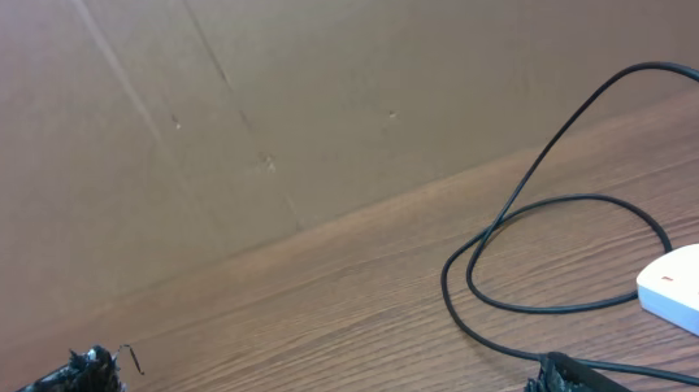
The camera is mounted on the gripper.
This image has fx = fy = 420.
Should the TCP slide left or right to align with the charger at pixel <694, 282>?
right
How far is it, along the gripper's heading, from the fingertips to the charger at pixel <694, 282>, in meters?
0.155
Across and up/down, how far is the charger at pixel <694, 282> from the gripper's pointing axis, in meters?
right: 0.229 / down: 0.077
